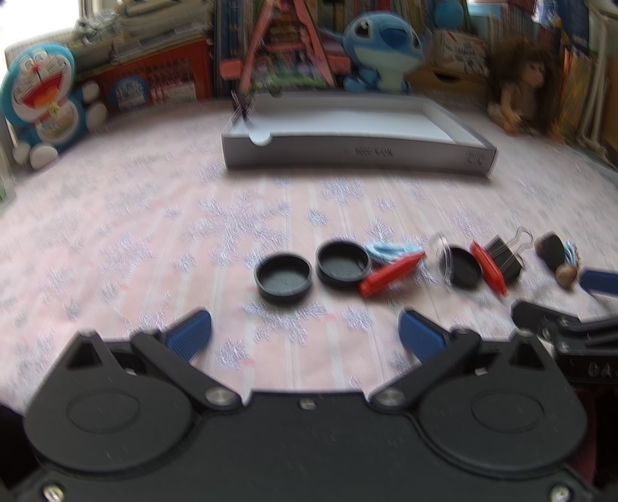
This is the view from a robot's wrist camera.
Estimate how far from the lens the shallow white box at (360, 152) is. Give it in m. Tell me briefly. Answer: The depth is 0.271 meters.
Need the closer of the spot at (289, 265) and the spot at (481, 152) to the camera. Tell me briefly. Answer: The spot at (289, 265), it seems.
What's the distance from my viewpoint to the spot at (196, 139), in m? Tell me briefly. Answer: Maybe 0.347 meters.
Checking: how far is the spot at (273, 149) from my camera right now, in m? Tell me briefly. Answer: The camera is 0.267 meters from the spot at (273, 149).
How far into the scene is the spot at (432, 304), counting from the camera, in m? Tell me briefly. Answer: Approximately 0.161 meters.
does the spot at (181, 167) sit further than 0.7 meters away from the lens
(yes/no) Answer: No.
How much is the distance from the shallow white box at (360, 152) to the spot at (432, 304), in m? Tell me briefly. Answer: Roughly 0.169 meters in a straight line.
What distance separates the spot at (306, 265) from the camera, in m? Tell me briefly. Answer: The spot at (306, 265) sits about 0.174 meters away.
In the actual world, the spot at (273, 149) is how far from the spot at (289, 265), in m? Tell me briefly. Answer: approx 0.139 meters
